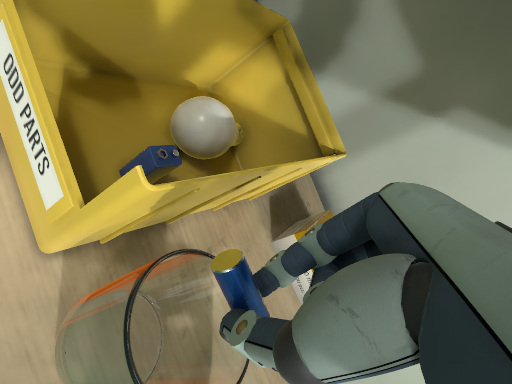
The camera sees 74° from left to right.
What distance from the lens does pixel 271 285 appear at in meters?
0.150

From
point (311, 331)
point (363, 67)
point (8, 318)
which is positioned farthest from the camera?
point (363, 67)

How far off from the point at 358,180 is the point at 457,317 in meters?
0.466

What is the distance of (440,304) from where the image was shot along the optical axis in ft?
0.208

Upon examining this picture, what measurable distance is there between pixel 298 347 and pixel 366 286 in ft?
0.086

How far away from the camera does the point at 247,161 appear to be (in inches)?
15.38

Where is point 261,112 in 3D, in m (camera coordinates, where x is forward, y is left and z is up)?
(0.371, -0.006, 0.087)

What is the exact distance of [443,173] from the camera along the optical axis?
443 mm

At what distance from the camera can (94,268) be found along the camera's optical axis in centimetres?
23.6

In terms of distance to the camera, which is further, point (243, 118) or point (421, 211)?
point (243, 118)

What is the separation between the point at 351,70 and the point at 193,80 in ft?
0.792

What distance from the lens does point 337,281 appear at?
0.084 metres

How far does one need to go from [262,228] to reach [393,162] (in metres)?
0.219

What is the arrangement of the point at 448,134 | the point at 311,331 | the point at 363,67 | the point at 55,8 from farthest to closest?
the point at 363,67
the point at 448,134
the point at 55,8
the point at 311,331

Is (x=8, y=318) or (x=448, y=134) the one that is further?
(x=448, y=134)

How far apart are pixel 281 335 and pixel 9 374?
0.173 m

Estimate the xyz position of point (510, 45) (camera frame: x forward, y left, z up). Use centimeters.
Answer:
(38.6, -28.8, 16.6)

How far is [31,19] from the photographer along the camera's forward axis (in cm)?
21.6

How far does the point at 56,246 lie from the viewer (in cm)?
20.2

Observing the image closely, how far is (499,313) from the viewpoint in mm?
56

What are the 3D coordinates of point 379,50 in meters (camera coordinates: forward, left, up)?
(0.465, -0.169, 0.193)

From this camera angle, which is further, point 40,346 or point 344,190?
point 344,190
